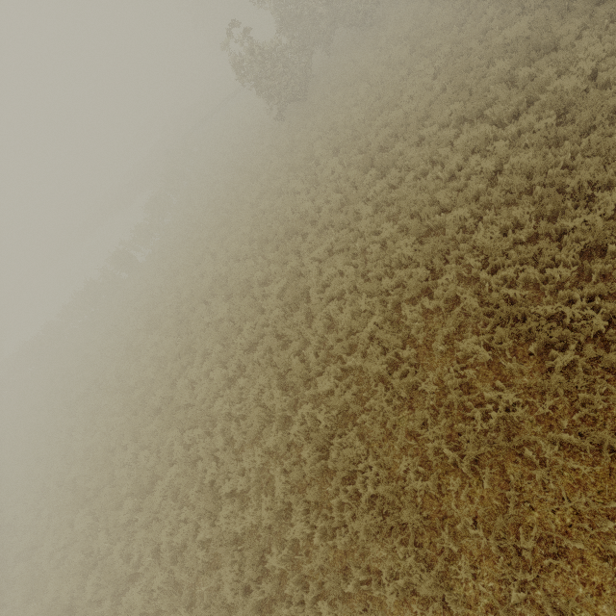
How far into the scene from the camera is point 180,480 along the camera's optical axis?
9250 millimetres

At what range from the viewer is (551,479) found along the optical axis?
16.3 ft

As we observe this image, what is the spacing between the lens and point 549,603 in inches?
175

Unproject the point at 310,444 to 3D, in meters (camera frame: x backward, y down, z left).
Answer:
(-7.40, 3.27, -0.06)

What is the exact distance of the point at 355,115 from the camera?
15.2m

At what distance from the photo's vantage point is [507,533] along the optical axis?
5133 millimetres

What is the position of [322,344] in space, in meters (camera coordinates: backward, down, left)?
(-9.53, 1.12, -0.46)

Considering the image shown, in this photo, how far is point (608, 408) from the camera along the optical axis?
518cm

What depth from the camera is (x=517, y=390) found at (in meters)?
6.05

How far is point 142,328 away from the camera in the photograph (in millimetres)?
17547

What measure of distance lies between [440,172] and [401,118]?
4.42 metres

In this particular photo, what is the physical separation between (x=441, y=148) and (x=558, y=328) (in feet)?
23.8

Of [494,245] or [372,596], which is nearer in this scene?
[372,596]

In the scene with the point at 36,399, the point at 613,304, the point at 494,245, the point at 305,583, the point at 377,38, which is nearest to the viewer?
the point at 613,304

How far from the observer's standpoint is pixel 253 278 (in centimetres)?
1290

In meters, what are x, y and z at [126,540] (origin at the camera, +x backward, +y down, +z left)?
(-10.03, 7.57, 5.91)

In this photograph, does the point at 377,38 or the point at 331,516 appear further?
the point at 377,38

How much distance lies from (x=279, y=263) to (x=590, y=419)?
32.7ft

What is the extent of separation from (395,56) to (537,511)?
1984 centimetres

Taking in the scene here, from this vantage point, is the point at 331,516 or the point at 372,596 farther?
the point at 331,516

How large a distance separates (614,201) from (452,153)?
4.76 m

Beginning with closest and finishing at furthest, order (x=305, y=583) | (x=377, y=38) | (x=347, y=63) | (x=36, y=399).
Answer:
(x=305, y=583), (x=377, y=38), (x=347, y=63), (x=36, y=399)
